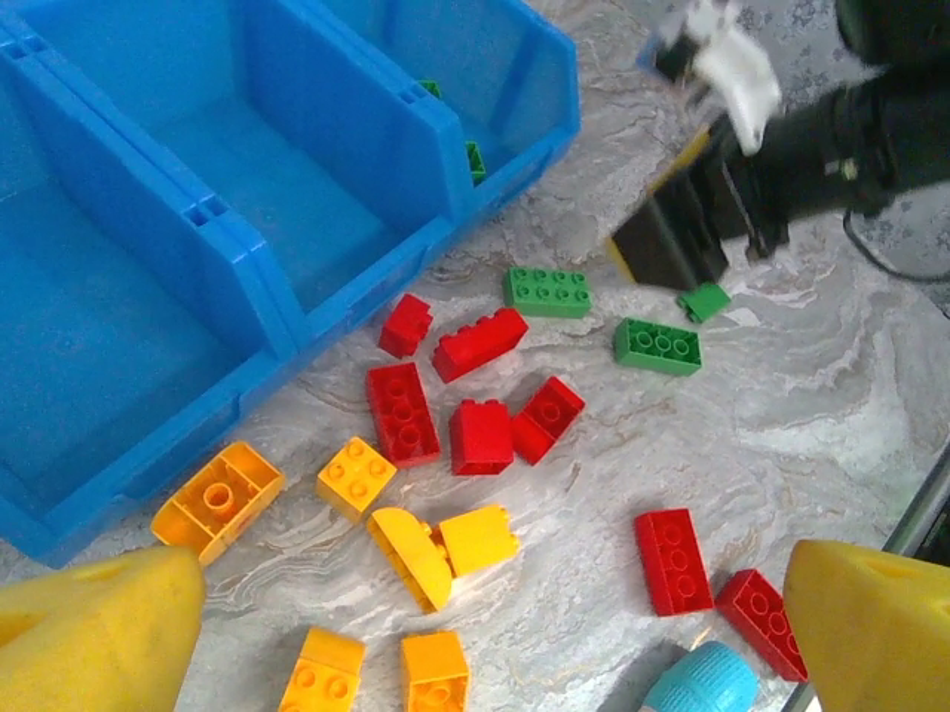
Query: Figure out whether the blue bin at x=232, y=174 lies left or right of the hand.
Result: Left.
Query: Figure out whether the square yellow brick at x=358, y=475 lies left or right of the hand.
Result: Left.
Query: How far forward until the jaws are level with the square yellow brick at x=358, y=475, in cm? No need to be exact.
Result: 19 cm.
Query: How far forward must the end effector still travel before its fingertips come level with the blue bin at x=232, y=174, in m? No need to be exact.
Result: 0.38 m.
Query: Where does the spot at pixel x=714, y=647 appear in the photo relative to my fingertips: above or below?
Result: Below.
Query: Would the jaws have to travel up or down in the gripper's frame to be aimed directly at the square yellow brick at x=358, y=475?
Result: Down.
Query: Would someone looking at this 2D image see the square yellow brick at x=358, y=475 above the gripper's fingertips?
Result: Yes.
